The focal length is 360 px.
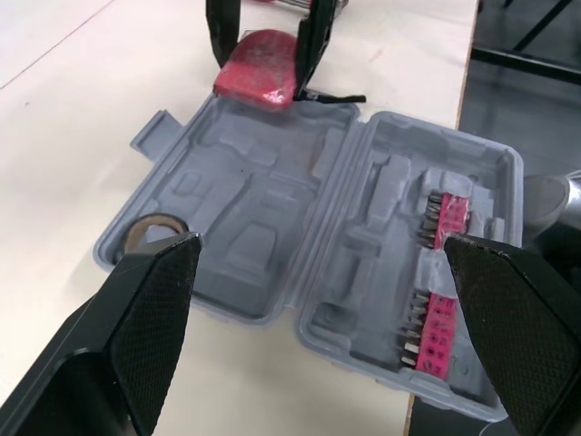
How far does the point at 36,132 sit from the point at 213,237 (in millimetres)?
190

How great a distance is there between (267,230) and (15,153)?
0.213 m

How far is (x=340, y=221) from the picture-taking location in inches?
9.15

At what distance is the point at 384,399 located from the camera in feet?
0.626

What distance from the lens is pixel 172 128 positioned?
265mm

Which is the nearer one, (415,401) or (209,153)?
(415,401)

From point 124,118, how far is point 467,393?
316mm

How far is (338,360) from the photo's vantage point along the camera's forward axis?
7.18 inches

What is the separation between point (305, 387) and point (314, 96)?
220 mm

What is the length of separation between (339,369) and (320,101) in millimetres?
206

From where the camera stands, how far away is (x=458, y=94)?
13.02 inches

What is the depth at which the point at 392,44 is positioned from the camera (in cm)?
37.4

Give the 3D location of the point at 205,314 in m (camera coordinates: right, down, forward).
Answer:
(-0.051, 0.058, 0.212)

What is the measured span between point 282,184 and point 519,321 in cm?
19.9

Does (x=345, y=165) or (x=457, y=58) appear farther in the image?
(x=457, y=58)

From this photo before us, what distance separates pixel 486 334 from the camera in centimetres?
8.1

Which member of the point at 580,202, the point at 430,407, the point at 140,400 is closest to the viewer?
the point at 140,400

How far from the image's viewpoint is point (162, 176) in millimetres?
252

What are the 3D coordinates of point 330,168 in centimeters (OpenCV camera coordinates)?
(2.9, -3.5, 25.9)

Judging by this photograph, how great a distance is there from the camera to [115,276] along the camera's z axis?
6.9cm

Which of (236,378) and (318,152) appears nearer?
(236,378)

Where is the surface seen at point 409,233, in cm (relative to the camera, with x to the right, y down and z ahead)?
(7.9, 1.1, 23.7)

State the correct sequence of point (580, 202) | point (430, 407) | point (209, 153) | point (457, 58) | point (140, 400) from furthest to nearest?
point (457, 58), point (580, 202), point (209, 153), point (430, 407), point (140, 400)
